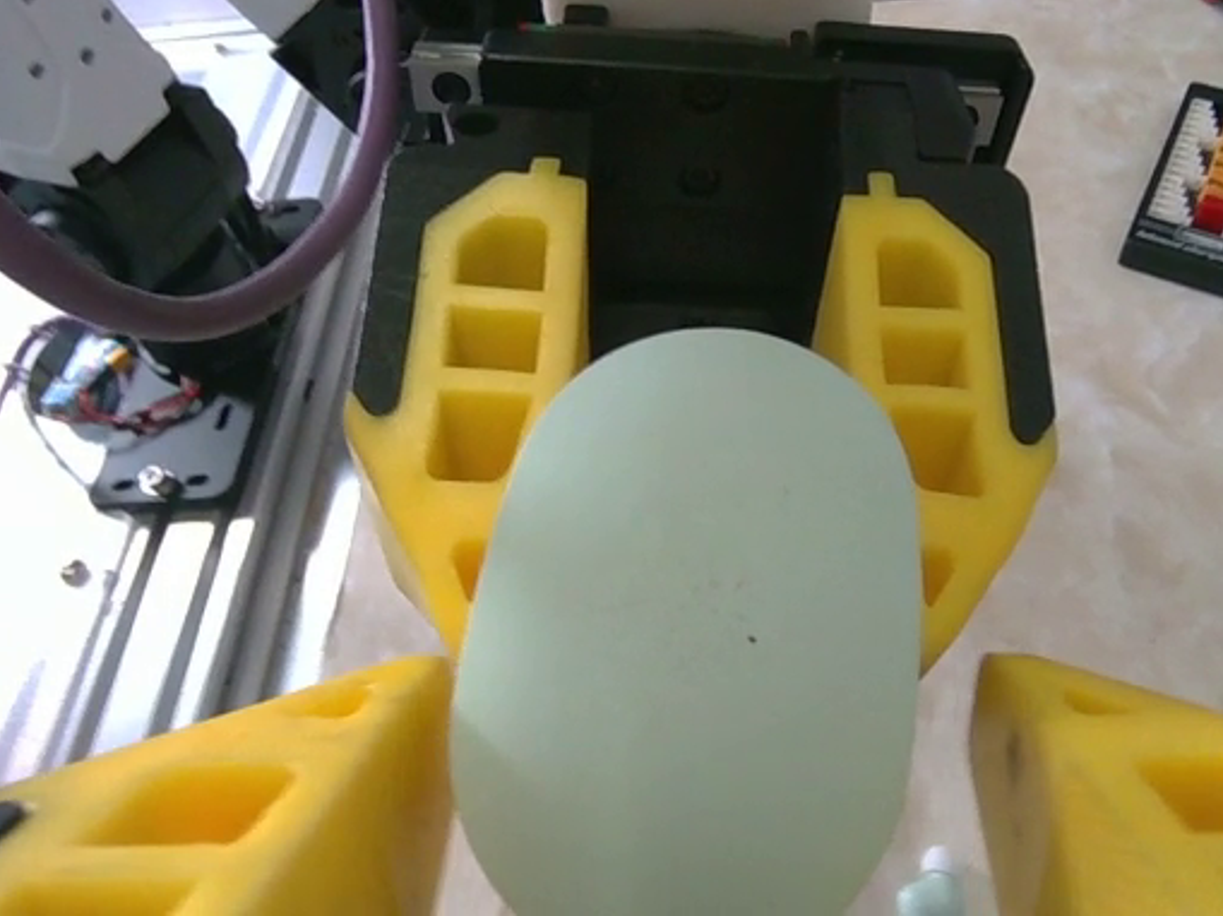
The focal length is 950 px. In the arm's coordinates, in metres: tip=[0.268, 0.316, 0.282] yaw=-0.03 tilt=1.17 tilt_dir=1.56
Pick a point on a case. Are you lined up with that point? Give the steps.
Case: pixel (690, 604)
Going straight down, the gripper lands at: (715, 706)
Offset right in the image ≈ -0.001 m
Offset up in the image ≈ 0.002 m
Image right, in the arm's axes = (cos(yaw), sin(yaw)) = (cos(-0.03), sin(-0.03)) = (1.000, -0.030)
Image up, in the arm's axes = (-sin(yaw), cos(yaw)) = (0.030, 1.000)
Move = offset right × image right + offset up × image up = -0.001 × (1.000, -0.030) + 0.002 × (0.030, 1.000) = (-0.001, 0.002) m
Goal = tip + move = (0.268, 0.316) + (-0.001, 0.002) = (0.267, 0.318) m
Distance to move = √((-0.001)² + 0.002²) = 0.002 m
Lined up (within 0.02 m)? 0.002 < 0.02, so yes
